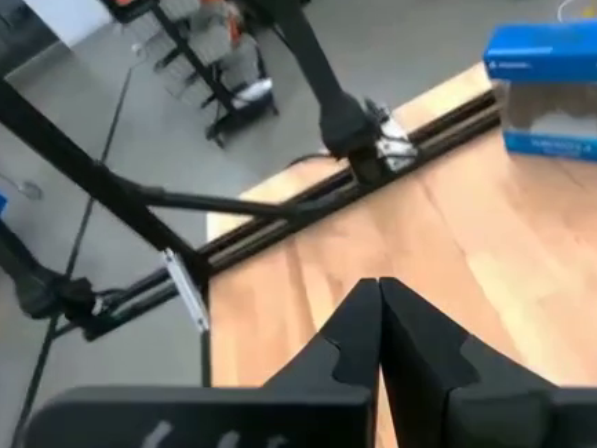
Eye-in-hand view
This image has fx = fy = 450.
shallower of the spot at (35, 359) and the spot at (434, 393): spot at (434, 393)
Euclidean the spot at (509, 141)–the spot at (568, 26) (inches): 7
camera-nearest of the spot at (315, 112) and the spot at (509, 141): spot at (509, 141)
